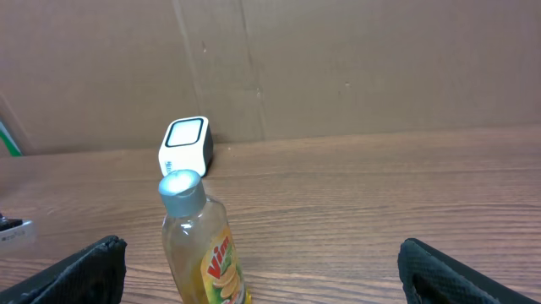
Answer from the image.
the yellow dish-soap bottle L/R of the jaws:
left
the yellow dish-soap bottle along-axis offset from the fingertips:
9 cm
